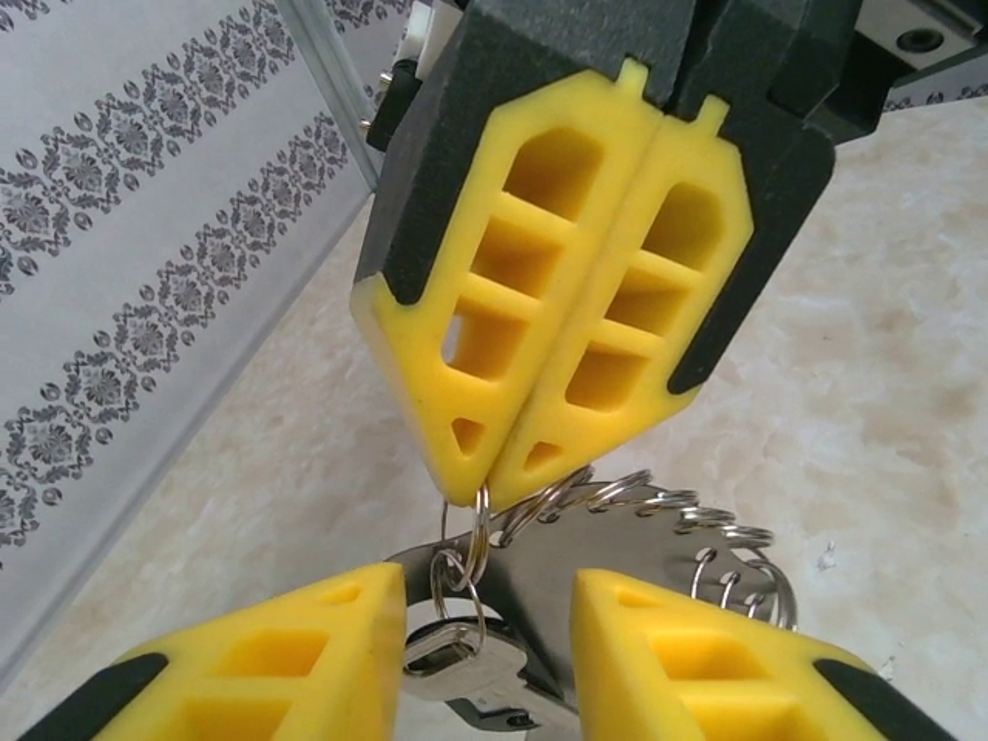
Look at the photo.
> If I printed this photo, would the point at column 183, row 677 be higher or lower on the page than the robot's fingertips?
Lower.
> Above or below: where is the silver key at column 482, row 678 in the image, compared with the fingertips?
Below.
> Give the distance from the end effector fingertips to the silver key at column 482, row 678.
About 3.5 centimetres.
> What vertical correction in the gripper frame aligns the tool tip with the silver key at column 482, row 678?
Down: 3.3 centimetres.
